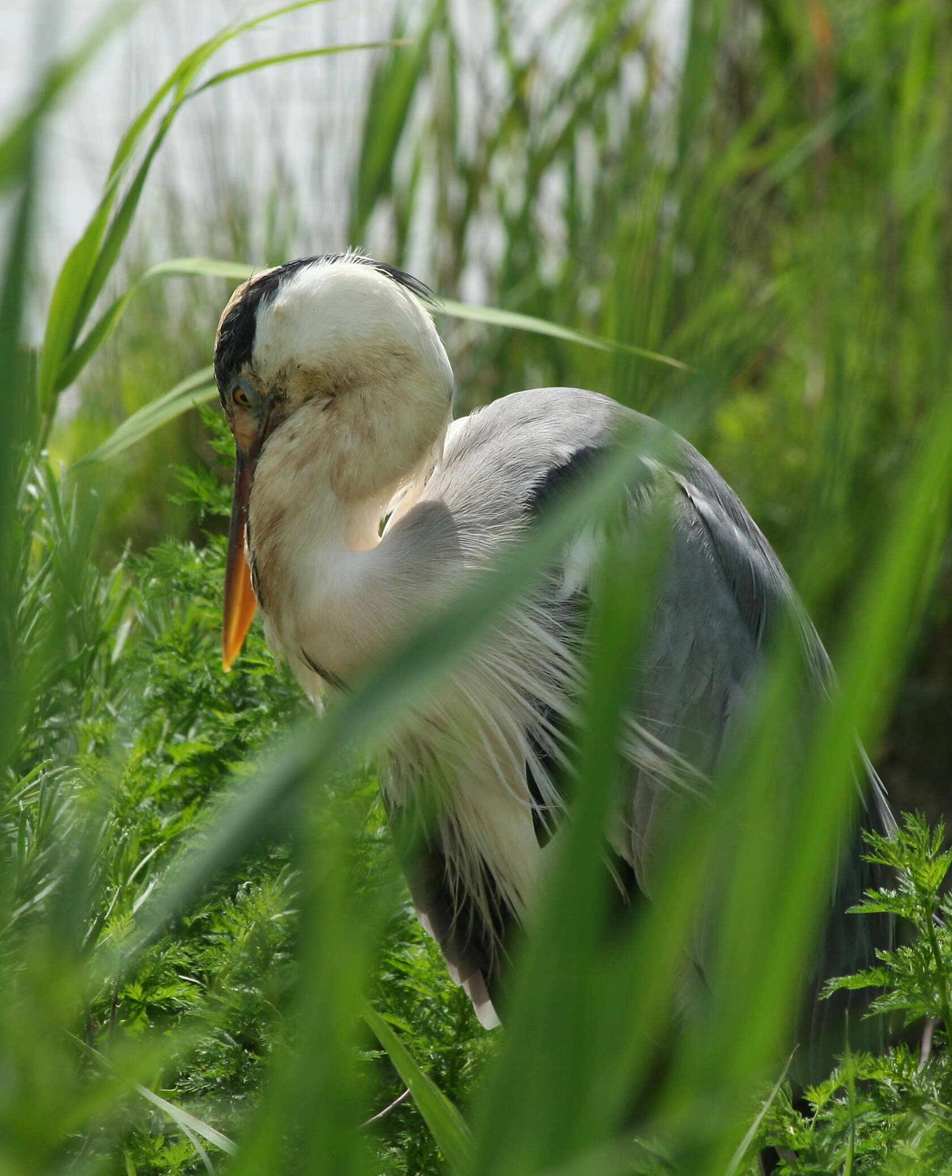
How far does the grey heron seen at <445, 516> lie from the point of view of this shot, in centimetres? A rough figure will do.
Approx. 105 cm

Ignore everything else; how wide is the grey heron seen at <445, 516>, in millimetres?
Approx. 252 mm

